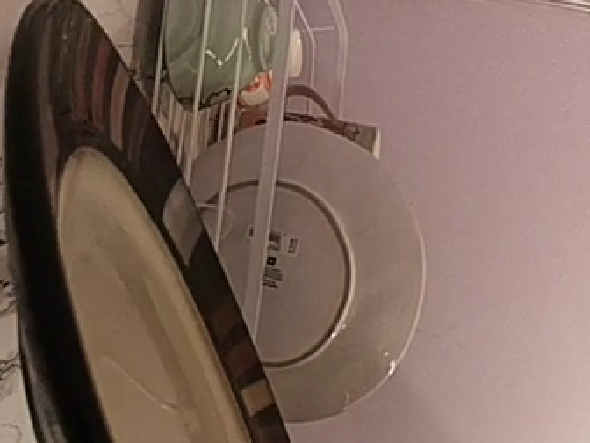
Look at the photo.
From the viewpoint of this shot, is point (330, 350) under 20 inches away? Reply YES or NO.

YES

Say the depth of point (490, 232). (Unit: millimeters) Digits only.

712

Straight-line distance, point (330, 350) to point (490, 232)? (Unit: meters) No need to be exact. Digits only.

0.40

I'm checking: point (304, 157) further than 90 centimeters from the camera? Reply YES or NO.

NO

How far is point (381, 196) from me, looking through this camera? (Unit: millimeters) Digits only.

383

